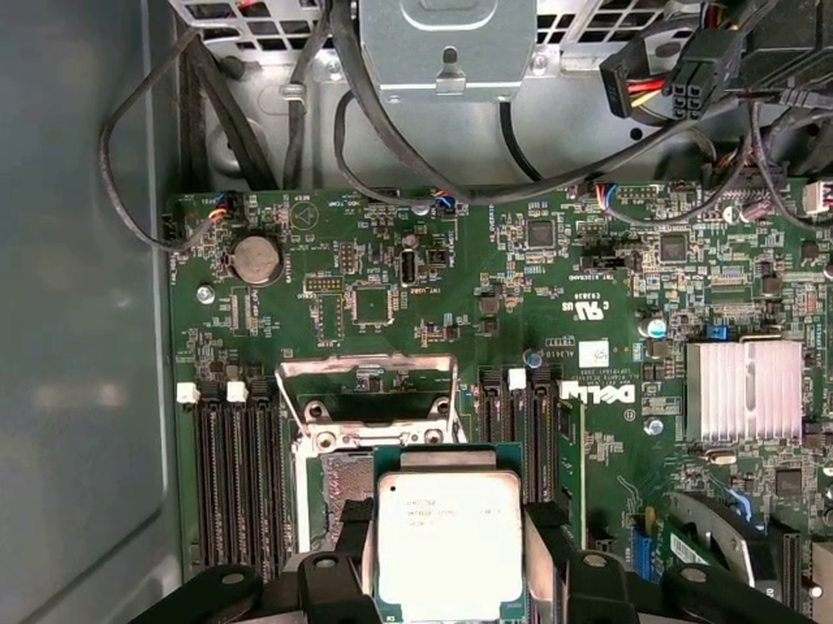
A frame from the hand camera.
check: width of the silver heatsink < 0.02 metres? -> Nope
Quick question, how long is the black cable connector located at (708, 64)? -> It's 0.025 metres long.
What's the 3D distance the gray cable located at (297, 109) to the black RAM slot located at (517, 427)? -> ~0.174 metres
